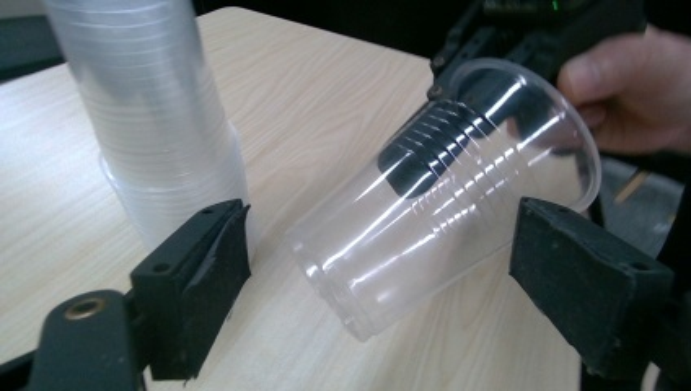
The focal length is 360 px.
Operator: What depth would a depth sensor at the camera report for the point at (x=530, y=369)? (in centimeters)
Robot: 21.6 cm
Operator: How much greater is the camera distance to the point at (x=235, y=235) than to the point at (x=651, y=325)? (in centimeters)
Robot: 2.6 cm
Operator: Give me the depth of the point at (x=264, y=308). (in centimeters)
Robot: 23.0 cm
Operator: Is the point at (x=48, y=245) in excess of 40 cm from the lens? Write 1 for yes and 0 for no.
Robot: 0
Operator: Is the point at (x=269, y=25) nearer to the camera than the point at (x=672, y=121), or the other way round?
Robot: the point at (x=672, y=121)
